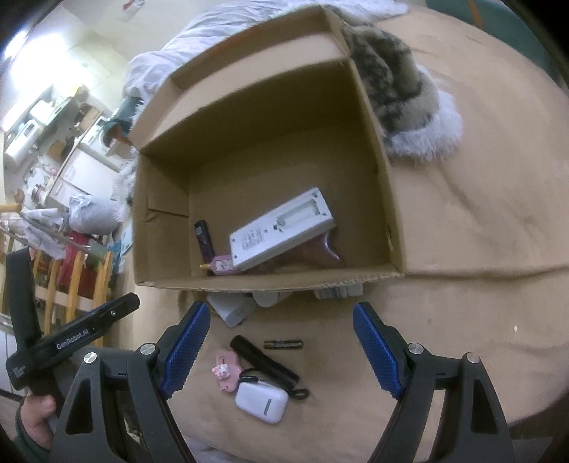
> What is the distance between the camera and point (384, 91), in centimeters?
about 22.0 centimeters
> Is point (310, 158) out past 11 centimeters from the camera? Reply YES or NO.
YES
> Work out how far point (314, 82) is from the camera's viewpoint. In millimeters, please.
about 162 millimeters
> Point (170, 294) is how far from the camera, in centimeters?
about 31.3 centimeters
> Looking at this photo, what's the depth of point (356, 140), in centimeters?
about 22.5 centimeters
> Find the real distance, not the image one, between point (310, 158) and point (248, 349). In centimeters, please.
about 23.3 centimeters
